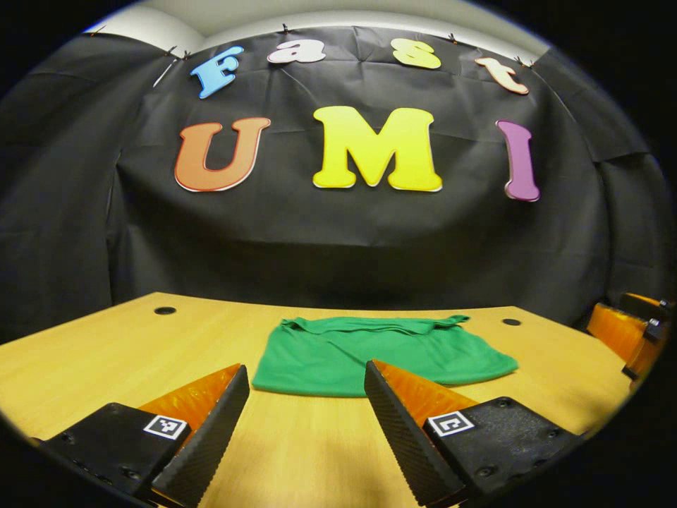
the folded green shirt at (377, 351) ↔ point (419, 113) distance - 811 mm
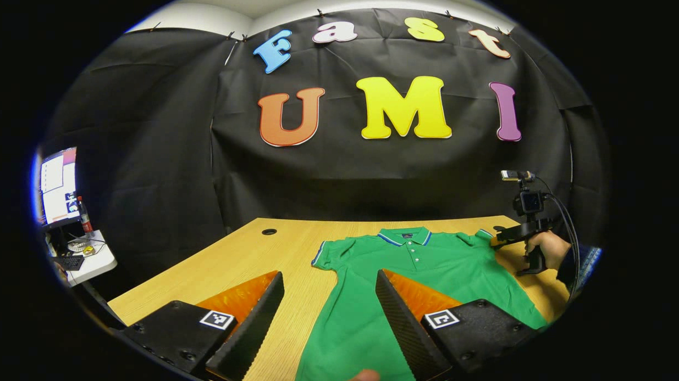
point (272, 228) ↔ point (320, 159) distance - 378 mm
